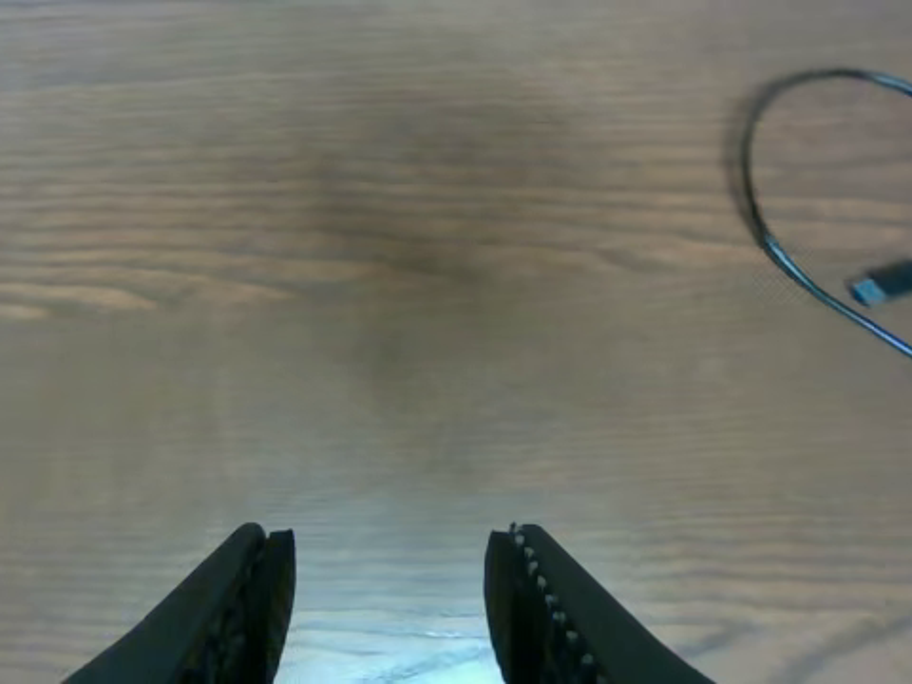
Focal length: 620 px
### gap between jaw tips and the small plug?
~35.7 cm

